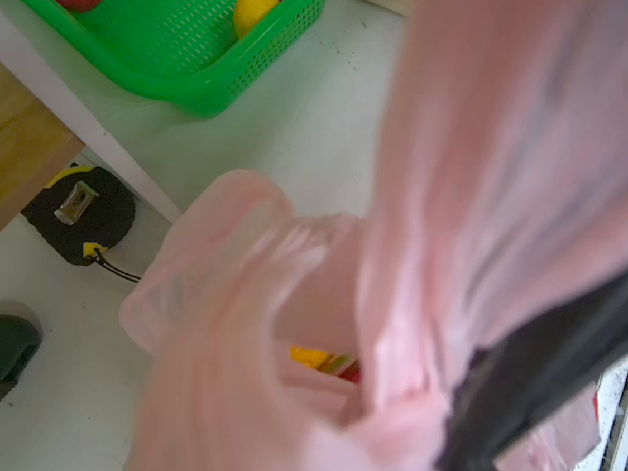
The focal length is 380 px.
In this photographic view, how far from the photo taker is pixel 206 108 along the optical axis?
352 mm

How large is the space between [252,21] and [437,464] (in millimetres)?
364

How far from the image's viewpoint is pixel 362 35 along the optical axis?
40.3 centimetres

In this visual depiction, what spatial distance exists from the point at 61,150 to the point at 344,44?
30.4 centimetres

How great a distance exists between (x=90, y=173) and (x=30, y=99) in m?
0.138

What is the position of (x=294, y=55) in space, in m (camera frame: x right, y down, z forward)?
(-0.020, -0.182, 0.396)

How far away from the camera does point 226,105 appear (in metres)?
0.365

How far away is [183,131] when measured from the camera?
0.374 meters

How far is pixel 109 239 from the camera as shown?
33.1 centimetres

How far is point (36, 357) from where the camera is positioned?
32.7 cm

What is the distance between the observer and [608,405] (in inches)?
12.36

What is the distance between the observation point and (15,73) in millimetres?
150

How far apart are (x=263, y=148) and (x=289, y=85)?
0.241 feet

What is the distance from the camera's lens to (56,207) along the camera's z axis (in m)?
0.321

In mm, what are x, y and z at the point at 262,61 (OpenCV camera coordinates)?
(-47, -155, 352)

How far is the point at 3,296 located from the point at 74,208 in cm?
9.6

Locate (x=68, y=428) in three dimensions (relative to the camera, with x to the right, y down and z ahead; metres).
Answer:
(-0.188, 0.138, 0.314)
